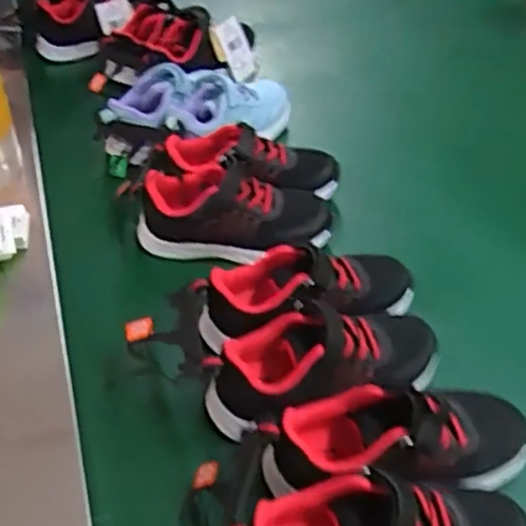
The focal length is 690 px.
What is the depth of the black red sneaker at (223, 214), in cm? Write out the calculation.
Edges: (139, 210), (333, 220)
Real size across the line of sight ≈ 19.3 cm
Size in the image = √((333 − 139)² + (220 − 210)²) = 194 px
Distance from the camera = focal length × real size ÷ size in the image = 690 × 19.3 ÷ 194 = 68.6 cm
